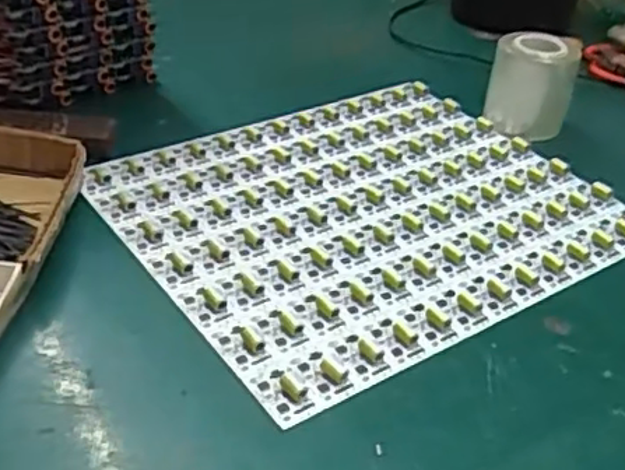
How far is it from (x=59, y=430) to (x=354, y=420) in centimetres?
12.5

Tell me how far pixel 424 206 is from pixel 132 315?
0.190 meters

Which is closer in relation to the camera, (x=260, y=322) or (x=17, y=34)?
(x=260, y=322)

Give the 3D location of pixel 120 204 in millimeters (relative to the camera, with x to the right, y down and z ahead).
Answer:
(-112, -18, 461)

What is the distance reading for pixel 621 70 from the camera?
645mm

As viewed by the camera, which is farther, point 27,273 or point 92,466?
point 27,273

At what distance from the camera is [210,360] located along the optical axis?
37.0cm

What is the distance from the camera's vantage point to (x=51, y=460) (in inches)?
12.54

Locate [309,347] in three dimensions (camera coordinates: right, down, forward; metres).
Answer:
(-0.001, 0.054, 0.378)

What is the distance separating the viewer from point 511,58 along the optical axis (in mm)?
547

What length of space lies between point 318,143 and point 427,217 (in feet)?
0.336

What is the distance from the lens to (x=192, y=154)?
51.0 centimetres

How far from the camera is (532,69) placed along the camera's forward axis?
1.773 ft

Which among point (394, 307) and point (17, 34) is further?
point (17, 34)

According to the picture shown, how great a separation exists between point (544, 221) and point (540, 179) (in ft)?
0.150

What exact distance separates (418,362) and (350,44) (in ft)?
1.363

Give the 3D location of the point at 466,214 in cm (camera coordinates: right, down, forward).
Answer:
(9.2, -1.2, 47.7)

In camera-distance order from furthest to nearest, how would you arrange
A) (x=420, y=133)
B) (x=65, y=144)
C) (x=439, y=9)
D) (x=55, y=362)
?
(x=439, y=9) > (x=420, y=133) > (x=65, y=144) > (x=55, y=362)

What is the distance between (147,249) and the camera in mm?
430

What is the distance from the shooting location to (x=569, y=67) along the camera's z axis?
1.761ft

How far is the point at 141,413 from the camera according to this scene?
0.341m

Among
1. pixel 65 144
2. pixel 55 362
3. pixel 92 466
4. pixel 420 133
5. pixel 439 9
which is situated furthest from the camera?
pixel 439 9

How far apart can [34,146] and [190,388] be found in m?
0.201
